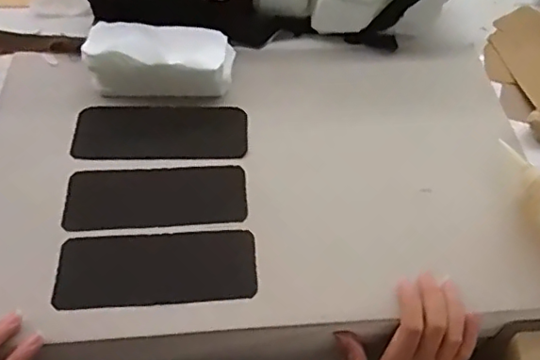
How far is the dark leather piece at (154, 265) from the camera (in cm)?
47.9
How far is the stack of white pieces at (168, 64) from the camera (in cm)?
61.3
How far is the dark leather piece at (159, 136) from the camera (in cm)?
58.0
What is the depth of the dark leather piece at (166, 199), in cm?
53.0
